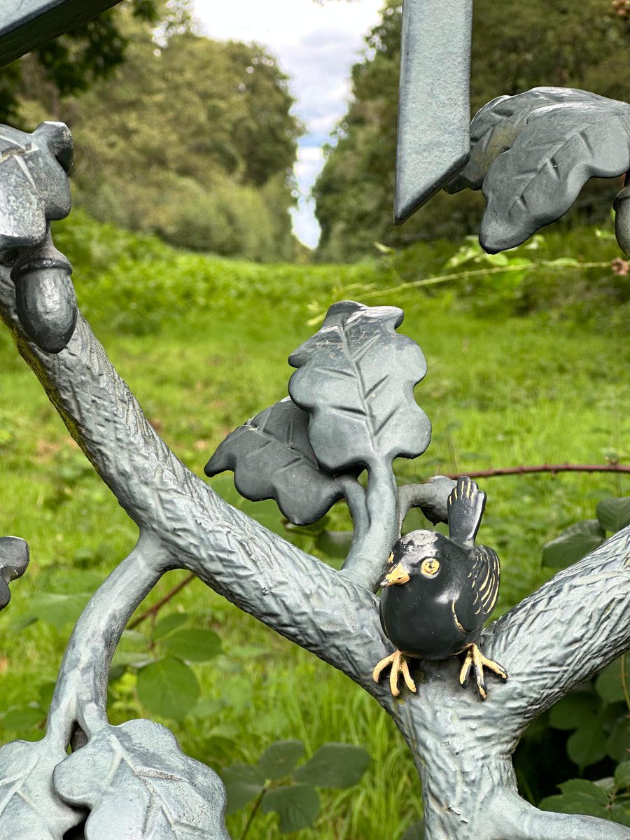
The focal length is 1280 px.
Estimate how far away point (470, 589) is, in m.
0.456
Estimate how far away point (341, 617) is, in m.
0.489
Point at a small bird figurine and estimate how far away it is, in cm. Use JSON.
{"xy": [441, 593], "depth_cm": 45.0}
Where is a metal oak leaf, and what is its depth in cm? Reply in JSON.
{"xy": [361, 388], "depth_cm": 55.3}
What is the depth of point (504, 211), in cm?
50.0
